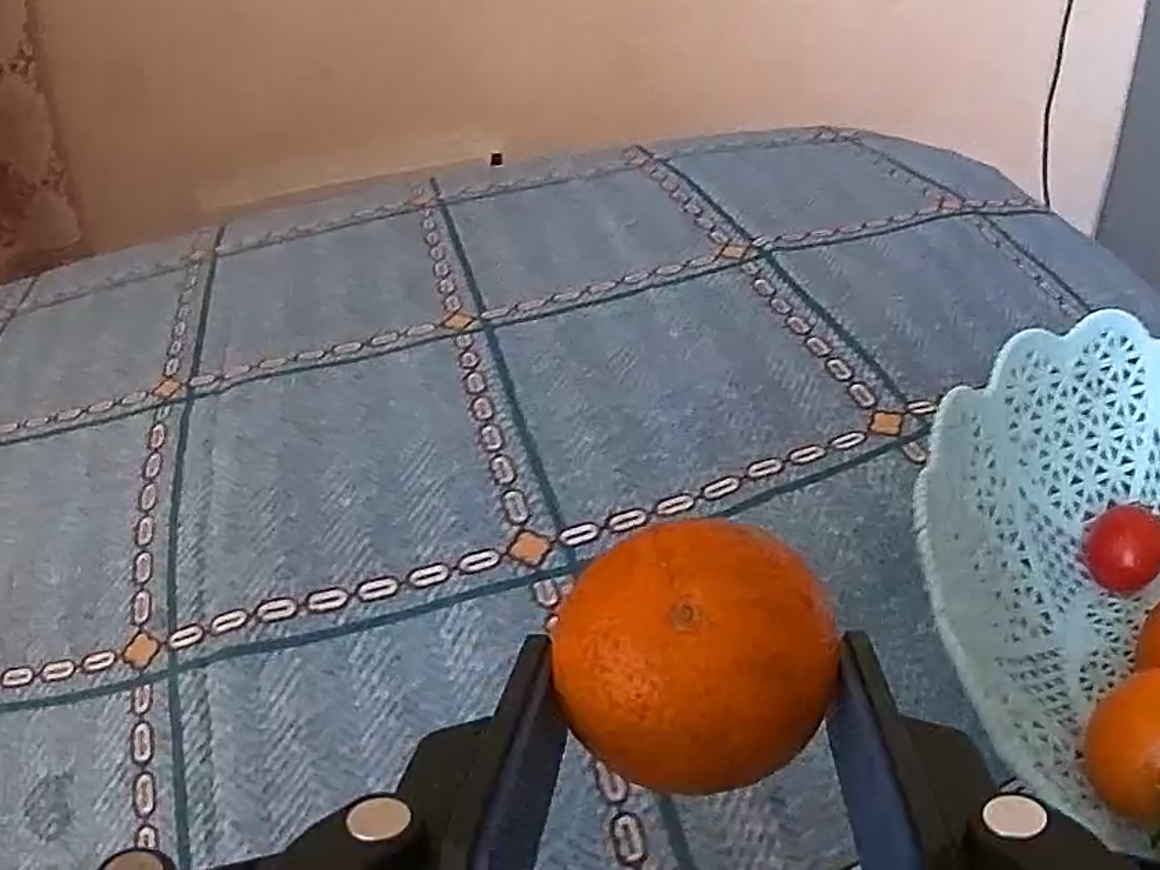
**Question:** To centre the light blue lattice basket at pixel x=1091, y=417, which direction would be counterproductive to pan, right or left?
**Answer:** left

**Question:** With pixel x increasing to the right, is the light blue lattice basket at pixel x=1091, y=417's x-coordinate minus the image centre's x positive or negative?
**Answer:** positive

